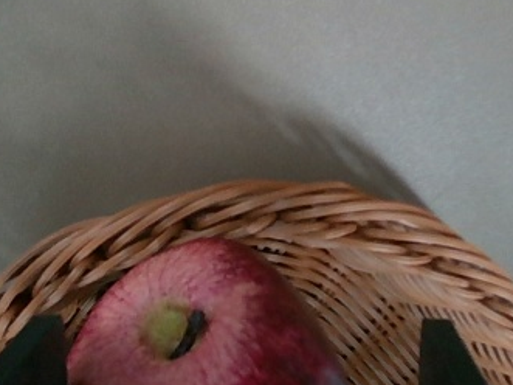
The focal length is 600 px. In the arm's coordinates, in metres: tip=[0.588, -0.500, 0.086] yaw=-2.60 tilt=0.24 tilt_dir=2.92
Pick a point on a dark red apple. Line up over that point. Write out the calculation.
Dark red apple: at (199, 384)
Spot straight below the gripper: (243, 353)
Gap right in the picture ≈ -0.012 m
Gap up in the picture ≈ 0.005 m (measured parallel to the ground, though from here the point appears below the landing spot)
Picture right, in the arm's axes = (cos(yaw), sin(yaw)) = (cos(-2.60), sin(-2.60)) = (-0.857, -0.516)
Picture up, in the arm's axes = (-sin(yaw), cos(yaw)) = (0.516, -0.857)
Move = gap right × picture right + gap up × picture up = -0.012 × (-0.857, -0.516) + 0.005 × (0.516, -0.857) = (0.013, 0.002) m
Target = tip + move = (0.588, -0.500) + (0.013, 0.002) = (0.601, -0.498) m
Length of the move = √(0.013² + 0.002²) = 0.013 m
Lined up before moving (within 0.02 m)? 0.013 < 0.02, so yes
